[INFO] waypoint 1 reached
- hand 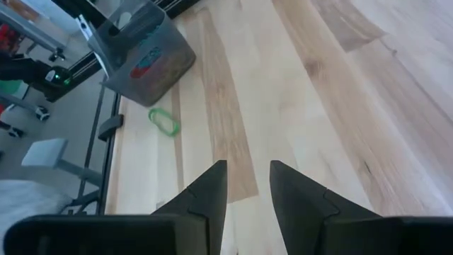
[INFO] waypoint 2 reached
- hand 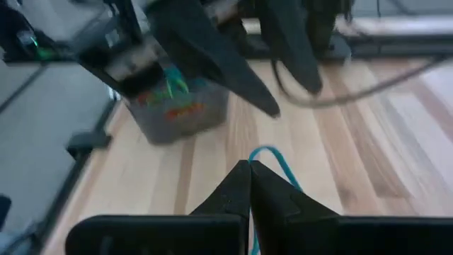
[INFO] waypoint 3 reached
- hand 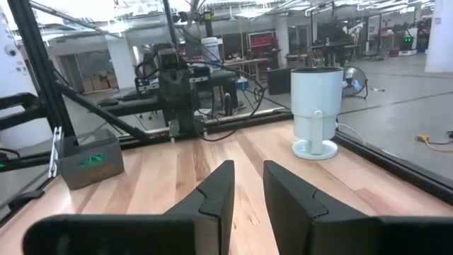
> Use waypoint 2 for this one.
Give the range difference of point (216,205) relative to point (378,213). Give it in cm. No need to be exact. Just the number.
-19
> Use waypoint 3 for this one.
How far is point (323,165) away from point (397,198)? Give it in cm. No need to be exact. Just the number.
14
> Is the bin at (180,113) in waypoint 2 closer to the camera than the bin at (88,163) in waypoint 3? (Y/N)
Y
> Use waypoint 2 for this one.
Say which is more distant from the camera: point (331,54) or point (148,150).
point (331,54)
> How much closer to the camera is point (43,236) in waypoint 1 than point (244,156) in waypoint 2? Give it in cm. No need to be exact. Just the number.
27
